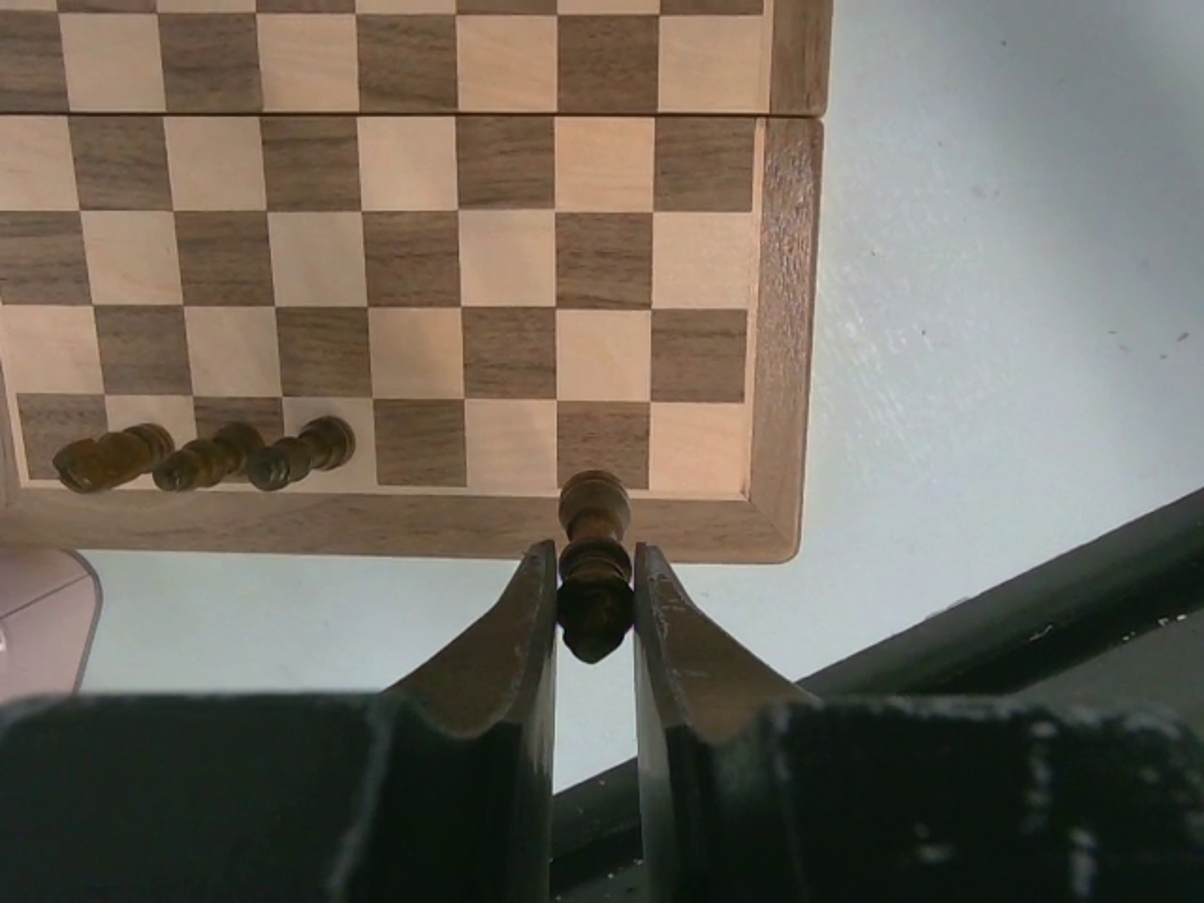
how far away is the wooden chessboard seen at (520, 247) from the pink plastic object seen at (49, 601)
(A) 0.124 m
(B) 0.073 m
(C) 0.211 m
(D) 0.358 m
C
